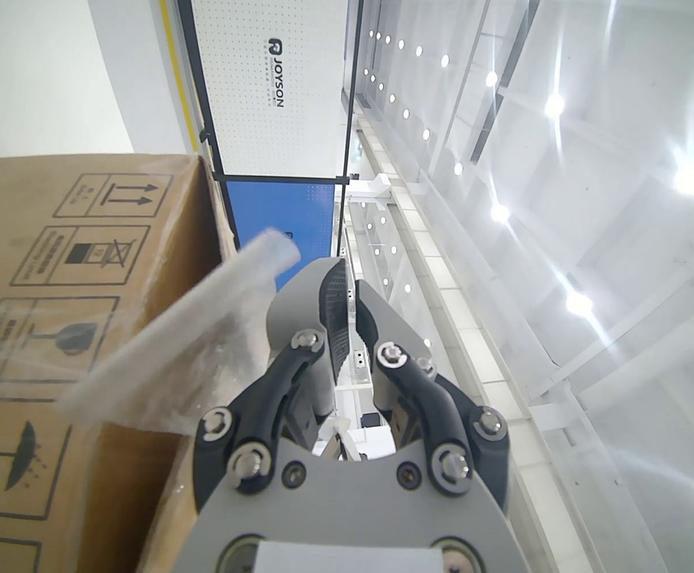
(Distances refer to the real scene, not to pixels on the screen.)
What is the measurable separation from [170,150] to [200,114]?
1.919ft

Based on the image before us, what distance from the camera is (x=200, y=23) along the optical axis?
1544 mm

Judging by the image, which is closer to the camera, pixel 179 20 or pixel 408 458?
pixel 408 458

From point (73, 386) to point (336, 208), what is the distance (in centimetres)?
264.9

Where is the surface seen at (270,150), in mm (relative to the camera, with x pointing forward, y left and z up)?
(2131, 604, 1080)

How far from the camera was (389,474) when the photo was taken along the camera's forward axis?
59 mm

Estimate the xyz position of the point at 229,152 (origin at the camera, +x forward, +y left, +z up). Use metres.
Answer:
(2.115, 0.927, 1.057)

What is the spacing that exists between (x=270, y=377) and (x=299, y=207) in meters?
2.598

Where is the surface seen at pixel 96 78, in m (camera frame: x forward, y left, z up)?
(0.266, 0.266, 0.221)

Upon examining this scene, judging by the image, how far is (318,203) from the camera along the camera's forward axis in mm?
2517

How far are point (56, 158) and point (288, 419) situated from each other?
0.194 meters

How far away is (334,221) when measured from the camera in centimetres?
271.0

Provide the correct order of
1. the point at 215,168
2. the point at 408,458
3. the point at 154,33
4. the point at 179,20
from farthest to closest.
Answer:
the point at 215,168 → the point at 179,20 → the point at 154,33 → the point at 408,458

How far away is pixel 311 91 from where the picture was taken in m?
1.873

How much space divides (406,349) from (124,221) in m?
0.136

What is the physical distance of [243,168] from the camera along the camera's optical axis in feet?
7.260

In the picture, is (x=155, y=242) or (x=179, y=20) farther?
(x=179, y=20)

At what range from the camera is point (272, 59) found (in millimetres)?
1717

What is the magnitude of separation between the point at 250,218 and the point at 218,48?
1.267 meters

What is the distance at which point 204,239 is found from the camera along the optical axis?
0.155m

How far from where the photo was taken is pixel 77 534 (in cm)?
6.5

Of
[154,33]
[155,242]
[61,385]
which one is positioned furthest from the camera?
[154,33]

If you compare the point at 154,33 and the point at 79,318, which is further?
the point at 154,33
